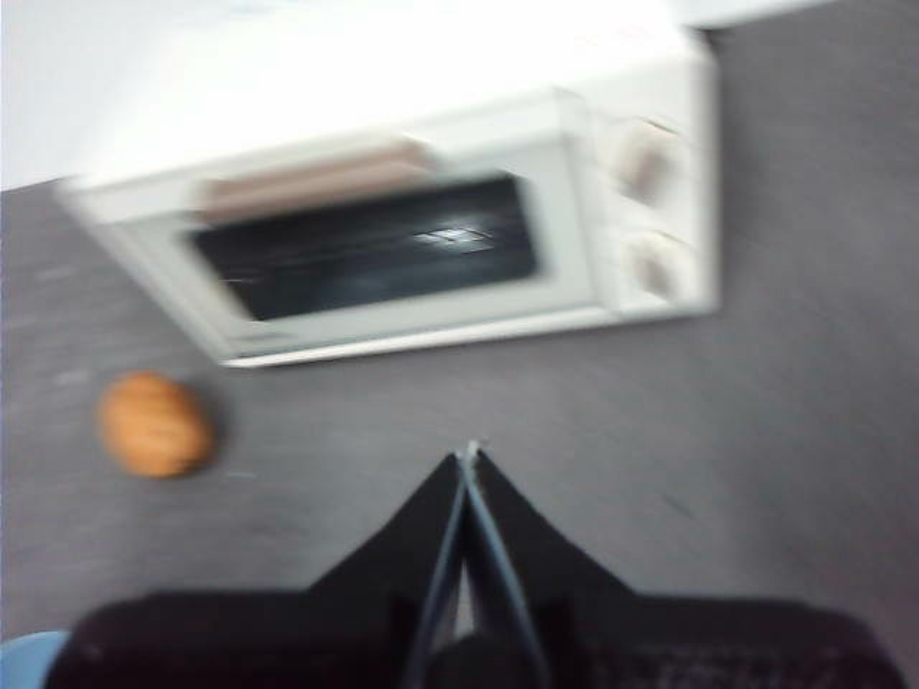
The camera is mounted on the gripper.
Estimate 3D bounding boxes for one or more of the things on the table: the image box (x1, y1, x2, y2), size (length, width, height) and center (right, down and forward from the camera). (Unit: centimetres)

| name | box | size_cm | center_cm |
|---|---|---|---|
| orange bread roll | [98, 372, 214, 478] | [7.5, 6.4, 5.6] | [-21.7, 6.4, 47.9] |

